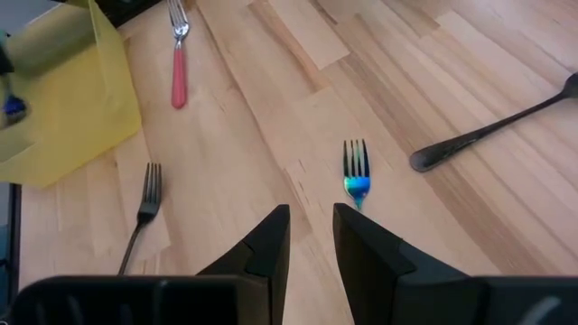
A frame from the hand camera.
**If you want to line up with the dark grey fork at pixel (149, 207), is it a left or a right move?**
left

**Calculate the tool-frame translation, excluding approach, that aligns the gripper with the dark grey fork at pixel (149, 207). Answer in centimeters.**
left by 16.4 centimeters, down by 10.3 centimeters

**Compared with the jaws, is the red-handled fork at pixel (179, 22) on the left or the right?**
left

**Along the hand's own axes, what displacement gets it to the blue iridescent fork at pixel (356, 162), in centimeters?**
right by 5.6 centimeters, down by 4.2 centimeters, forward by 16.9 centimeters

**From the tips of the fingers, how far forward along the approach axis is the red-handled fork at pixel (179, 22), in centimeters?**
roughly 40.0 centimeters

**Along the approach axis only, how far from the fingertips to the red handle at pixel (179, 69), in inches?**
roughly 12.9 inches

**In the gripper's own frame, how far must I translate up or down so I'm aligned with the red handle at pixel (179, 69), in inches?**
up by 1.5 inches

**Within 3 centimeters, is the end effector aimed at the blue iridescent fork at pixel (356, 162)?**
nope

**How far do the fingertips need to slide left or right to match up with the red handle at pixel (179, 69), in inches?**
left by 6.3 inches

